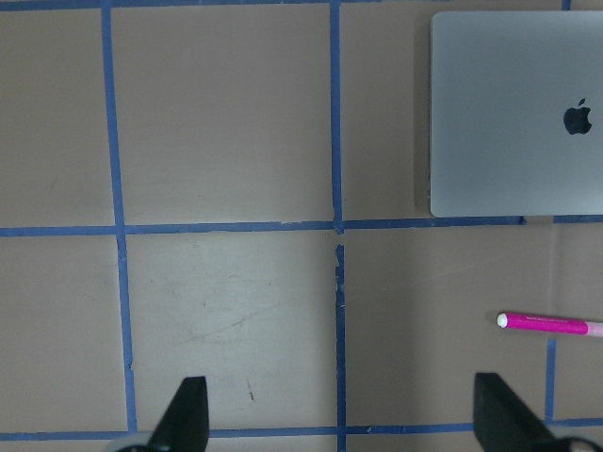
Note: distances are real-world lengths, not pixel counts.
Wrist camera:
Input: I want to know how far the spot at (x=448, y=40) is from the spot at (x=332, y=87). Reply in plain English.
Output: As the crow flies, the spot at (x=448, y=40) to the spot at (x=332, y=87) is 130 mm.
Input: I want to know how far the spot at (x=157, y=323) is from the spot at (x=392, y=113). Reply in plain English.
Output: As the crow flies, the spot at (x=157, y=323) to the spot at (x=392, y=113) is 349 mm.
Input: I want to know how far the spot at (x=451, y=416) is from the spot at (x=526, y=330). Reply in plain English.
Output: As the crow flies, the spot at (x=451, y=416) to the spot at (x=526, y=330) is 132 mm.
